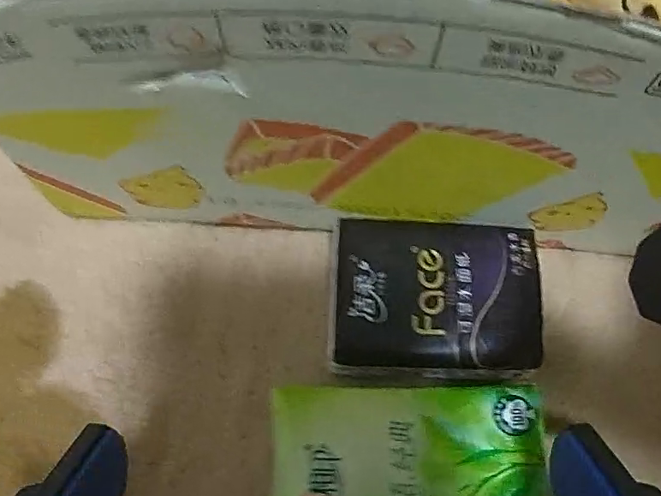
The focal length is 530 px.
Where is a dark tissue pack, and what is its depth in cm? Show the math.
Pixel: (430, 298)
Edges: (332, 295), (540, 306)
Span in the image = sqrt((540 - 332)**2 + (306 - 295)**2) = 208 px
Real span ~ 6.4 cm
Distance = focal length * real span / span in the image = 530 * 6.4 / 208 = 16.3 cm
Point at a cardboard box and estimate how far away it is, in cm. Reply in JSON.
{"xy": [240, 93], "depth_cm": 10.9}
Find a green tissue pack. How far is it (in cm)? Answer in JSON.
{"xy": [391, 484], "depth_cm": 12.4}
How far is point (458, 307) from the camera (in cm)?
15.2
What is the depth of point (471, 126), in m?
0.12
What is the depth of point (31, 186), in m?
0.18
